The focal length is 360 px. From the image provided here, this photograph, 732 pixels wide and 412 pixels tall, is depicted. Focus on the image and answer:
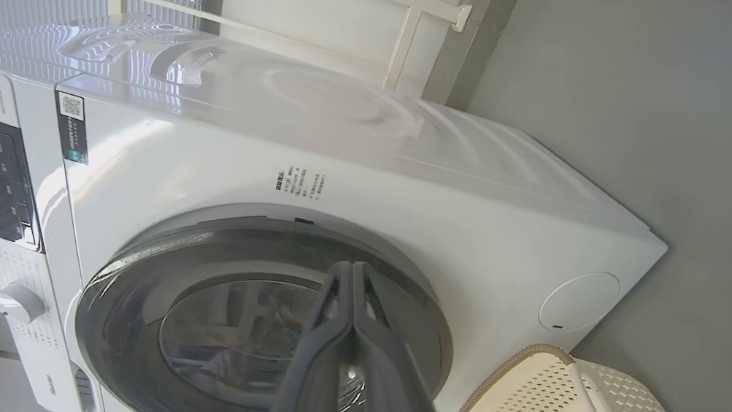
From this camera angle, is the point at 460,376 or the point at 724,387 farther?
the point at 460,376

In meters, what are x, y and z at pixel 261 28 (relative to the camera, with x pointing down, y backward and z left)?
(-0.506, -1.004, 0.295)

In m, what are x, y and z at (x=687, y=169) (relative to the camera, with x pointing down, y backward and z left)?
(-0.043, -0.442, -0.386)

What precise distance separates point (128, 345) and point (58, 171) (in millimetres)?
220

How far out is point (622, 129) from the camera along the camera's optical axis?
54.6cm

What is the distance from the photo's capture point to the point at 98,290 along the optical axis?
341 mm

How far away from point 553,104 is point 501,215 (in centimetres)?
45.2

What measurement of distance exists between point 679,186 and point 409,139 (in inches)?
13.03

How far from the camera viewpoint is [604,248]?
0.410 m

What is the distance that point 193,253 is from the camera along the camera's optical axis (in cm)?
33.2

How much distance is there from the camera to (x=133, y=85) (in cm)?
33.2

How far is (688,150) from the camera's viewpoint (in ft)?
1.461

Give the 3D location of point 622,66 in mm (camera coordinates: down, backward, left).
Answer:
(-216, -574, -400)

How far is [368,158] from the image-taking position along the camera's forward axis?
1.175ft

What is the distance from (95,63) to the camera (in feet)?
1.151

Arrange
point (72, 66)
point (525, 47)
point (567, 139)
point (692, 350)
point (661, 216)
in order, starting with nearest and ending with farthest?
point (72, 66) < point (692, 350) < point (661, 216) < point (567, 139) < point (525, 47)

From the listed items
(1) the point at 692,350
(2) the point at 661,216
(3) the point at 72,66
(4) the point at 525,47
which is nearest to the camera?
(3) the point at 72,66

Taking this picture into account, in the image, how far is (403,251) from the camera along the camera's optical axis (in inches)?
15.55

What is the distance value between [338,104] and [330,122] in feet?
0.298

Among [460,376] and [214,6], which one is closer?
[460,376]

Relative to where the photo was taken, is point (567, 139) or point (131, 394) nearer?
point (131, 394)

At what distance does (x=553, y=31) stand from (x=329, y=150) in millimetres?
673

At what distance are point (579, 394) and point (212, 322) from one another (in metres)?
0.414
